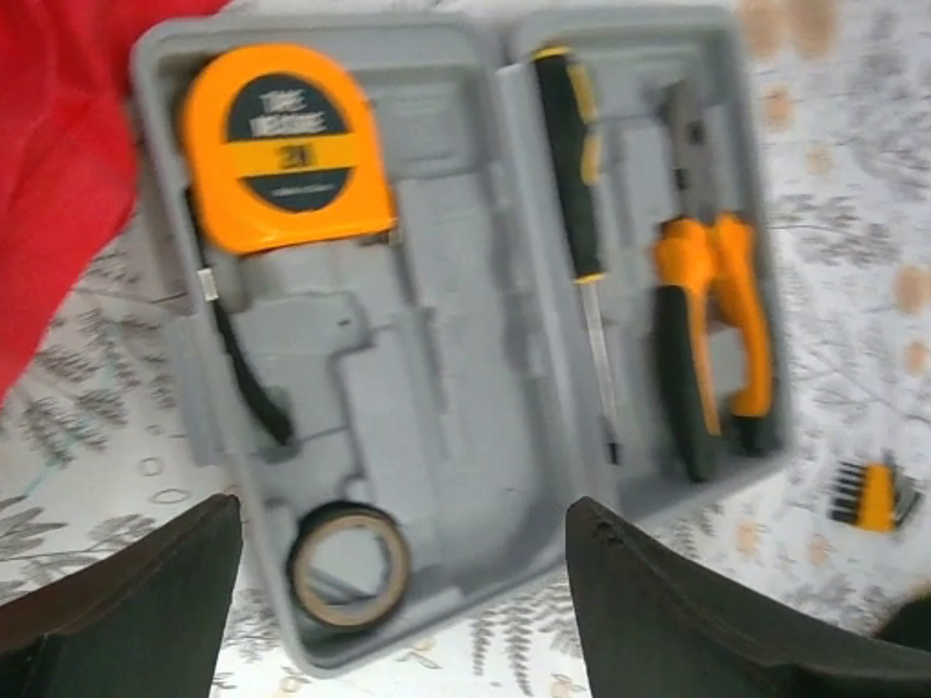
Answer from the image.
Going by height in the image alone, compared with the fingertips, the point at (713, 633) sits lower.
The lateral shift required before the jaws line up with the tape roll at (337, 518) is 22 mm left.
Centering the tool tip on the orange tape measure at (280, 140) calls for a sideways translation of 36 mm left.
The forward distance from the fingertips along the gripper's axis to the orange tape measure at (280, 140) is 114 mm.
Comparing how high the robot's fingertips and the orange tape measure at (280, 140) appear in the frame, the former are lower.
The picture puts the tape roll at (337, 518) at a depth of 230 mm.
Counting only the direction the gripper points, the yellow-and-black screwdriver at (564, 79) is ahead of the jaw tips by 172 mm.
